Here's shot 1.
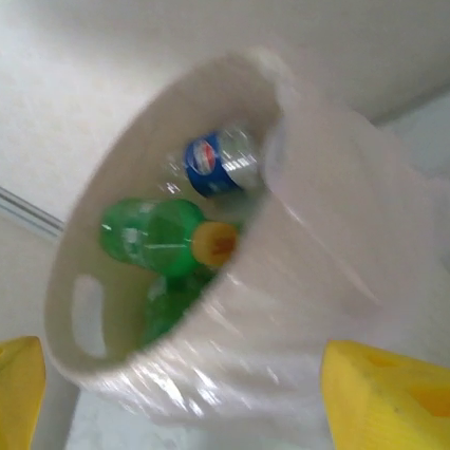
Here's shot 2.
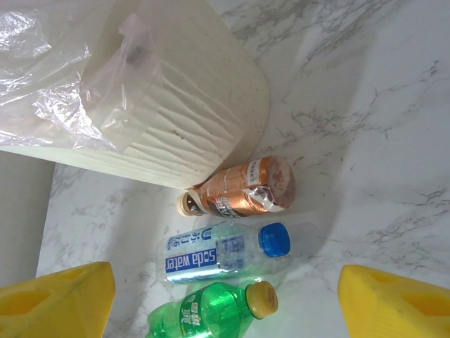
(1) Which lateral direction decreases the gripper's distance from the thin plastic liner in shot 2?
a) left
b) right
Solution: a
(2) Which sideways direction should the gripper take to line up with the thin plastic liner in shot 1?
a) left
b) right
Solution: b
